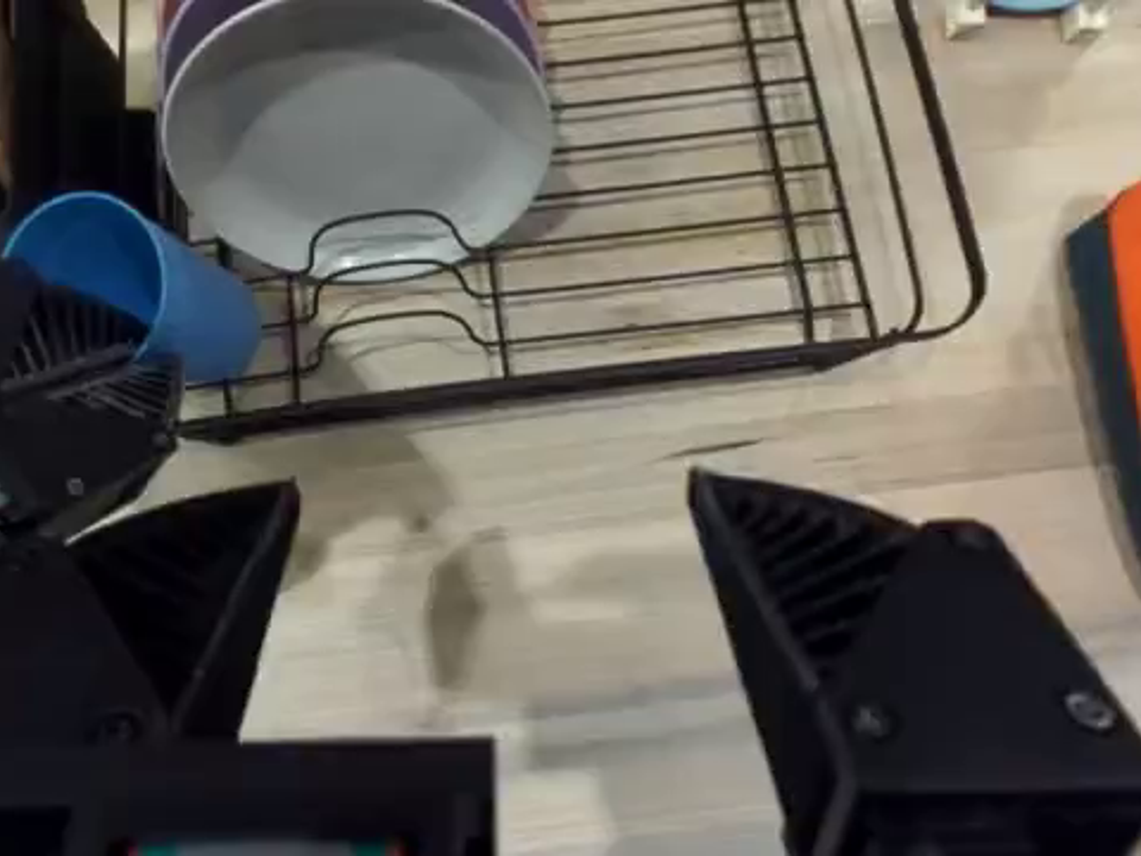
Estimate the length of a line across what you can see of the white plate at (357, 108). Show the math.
Actual span ≈ 17.5 cm
Edges: (162, 140), (552, 140)
Apparent span = 552 - 162 = 390 px
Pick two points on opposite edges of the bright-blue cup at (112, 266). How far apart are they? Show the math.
Actual span ≈ 10.8 cm
Edges: (32, 213), (250, 358)
Apparent span = sqrt((250 - 32)^2 + (358 - 213)^2) = 262 px
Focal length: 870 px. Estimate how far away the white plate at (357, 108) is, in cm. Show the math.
Depth = focal length * actual span / apparent span = 870 * 17.5 / 390 = 39.0 cm
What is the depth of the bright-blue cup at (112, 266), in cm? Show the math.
Depth = focal length * actual span / apparent span = 870 * 10.8 / 262 = 35.9 cm
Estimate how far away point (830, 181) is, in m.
0.485
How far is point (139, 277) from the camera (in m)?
0.385
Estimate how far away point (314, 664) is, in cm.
43.4
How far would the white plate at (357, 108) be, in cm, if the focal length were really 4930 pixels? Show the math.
Depth = focal length * actual span / apparent span = 4930 * 17.5 / 390 = 221.2 cm
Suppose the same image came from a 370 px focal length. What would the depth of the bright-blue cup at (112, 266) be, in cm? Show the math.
Depth = focal length * actual span / apparent span = 370 * 10.8 / 262 = 15.3 cm
